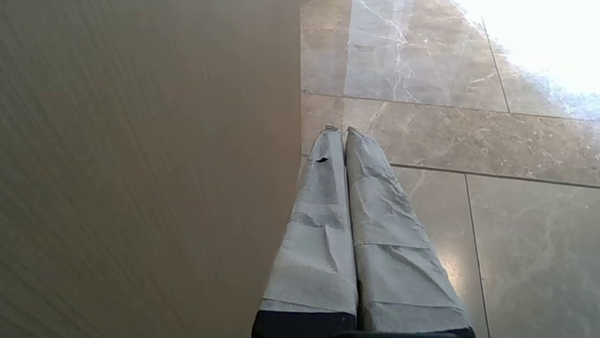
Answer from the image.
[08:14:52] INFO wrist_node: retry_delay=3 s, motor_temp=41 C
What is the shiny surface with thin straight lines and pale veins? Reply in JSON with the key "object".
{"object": "tiled floor"}
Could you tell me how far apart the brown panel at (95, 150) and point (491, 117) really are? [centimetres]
I get 115.1 cm.
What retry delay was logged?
3 s
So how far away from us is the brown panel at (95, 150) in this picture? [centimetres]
Its depth is about 17.6 cm.
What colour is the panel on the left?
Brown
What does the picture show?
A gripper with two tape-wrapped fingers points down at a shiny tiled floor, next to a brown panel on the left.
